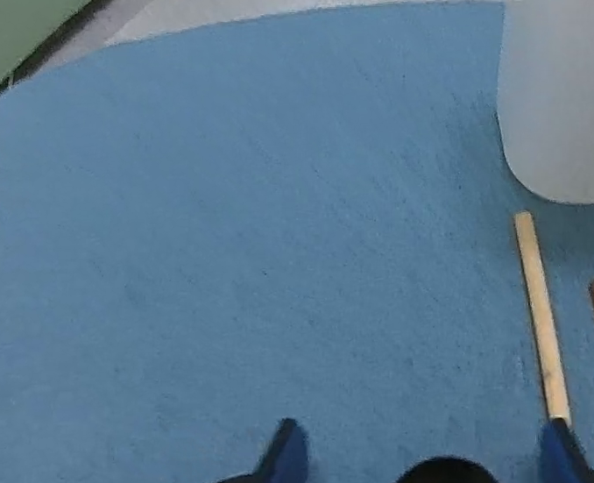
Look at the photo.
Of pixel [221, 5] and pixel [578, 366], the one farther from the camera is pixel [221, 5].
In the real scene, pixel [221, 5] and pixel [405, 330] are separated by 1.229 metres, point to point.
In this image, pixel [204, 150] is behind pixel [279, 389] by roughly 0.059 metres.
